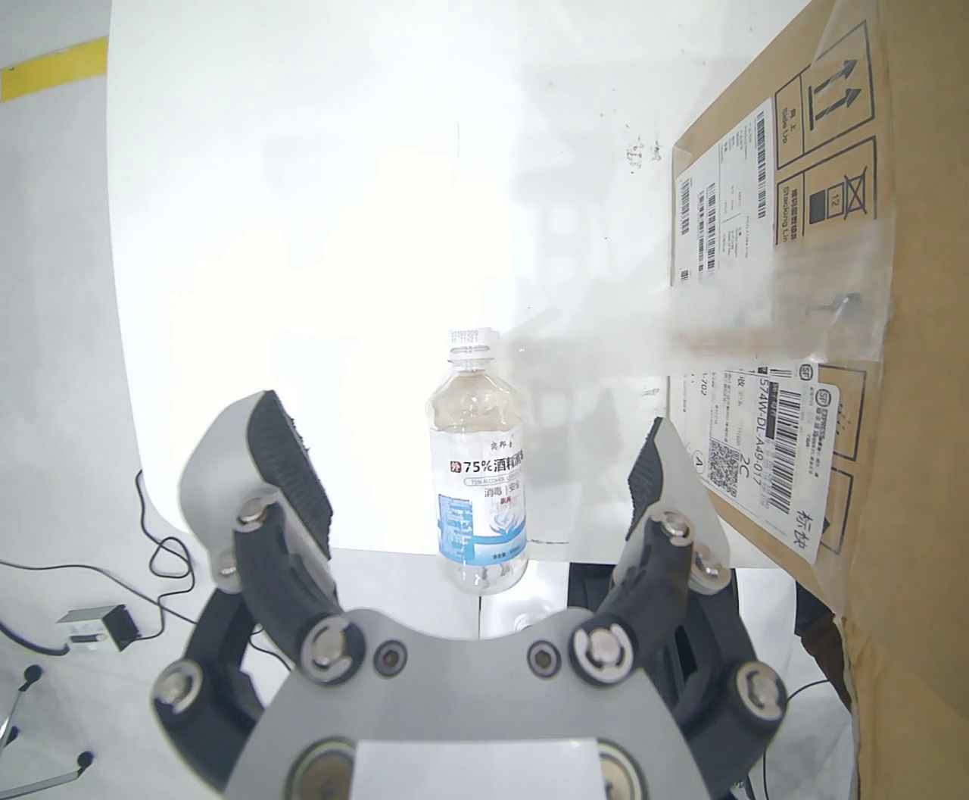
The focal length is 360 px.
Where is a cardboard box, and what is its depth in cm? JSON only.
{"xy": [839, 162], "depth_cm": 11.9}
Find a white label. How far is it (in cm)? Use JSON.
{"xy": [479, 487], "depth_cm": 21.6}
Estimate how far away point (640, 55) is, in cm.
22.7
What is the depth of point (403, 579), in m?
0.999
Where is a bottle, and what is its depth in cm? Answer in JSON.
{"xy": [475, 412], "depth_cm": 21.4}
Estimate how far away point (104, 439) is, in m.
0.969
